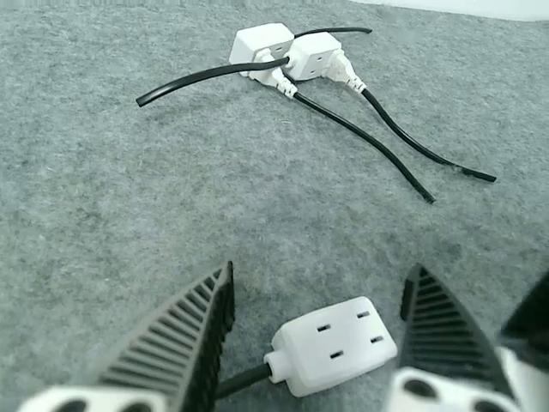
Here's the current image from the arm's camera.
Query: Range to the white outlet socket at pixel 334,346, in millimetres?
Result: 166mm or so.
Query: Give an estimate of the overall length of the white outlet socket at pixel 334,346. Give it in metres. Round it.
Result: Roughly 0.06m at its longest.
